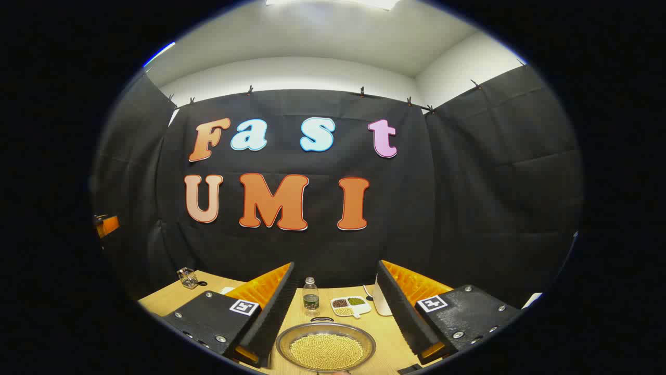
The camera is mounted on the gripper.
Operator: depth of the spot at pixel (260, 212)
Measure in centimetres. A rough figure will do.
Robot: Estimated at 77 centimetres.
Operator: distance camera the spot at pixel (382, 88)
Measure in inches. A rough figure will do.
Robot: It's roughly 56 inches from the lens.
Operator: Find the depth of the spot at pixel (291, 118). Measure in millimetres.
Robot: 878 millimetres from the camera.
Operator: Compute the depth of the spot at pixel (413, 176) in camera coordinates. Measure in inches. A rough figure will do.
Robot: The depth is 37 inches.
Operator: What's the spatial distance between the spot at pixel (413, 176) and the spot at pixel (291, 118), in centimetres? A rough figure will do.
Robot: That's roughly 84 centimetres.
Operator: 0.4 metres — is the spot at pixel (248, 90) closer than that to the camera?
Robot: nope
